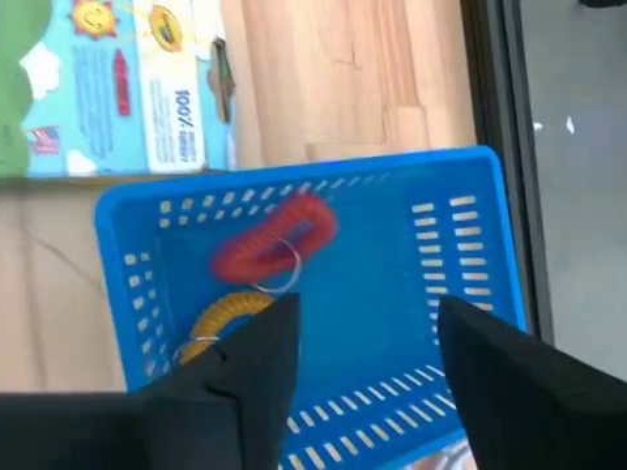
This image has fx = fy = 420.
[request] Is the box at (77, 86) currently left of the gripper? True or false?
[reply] True
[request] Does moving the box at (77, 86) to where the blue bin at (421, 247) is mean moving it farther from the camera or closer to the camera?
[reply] Farther
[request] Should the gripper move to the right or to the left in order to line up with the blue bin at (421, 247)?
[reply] Right
